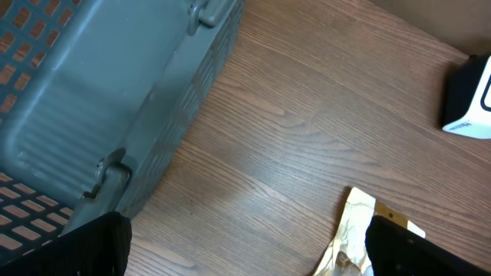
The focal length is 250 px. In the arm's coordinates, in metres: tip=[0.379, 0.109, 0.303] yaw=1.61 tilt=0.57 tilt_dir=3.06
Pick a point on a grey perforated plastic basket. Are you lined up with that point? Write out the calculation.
Grey perforated plastic basket: at (111, 62)
Going straight down, the gripper lands at: (230, 180)
Offset right in the picture ~ -0.196 m
Offset up in the picture ~ 0.188 m
Picture right, in the arm's axes = (cos(yaw), sin(yaw)) = (cos(1.61), sin(1.61)) = (-0.039, 0.999)
Picture up, in the arm's axes = (-sin(yaw), cos(yaw)) = (-0.999, -0.039)
Move = offset right * picture right + offset up * picture up = -0.196 * (-0.039, 0.999) + 0.188 * (-0.999, -0.039) = (-0.180, -0.203) m
Target = tip + move = (0.379, 0.109) + (-0.180, -0.203) = (0.199, -0.094) m
Length of the move = sqrt((-0.180)**2 + (-0.203)**2) = 0.271 m
Lined up (within 0.02 m)? 0.271 >= 0.02, so no
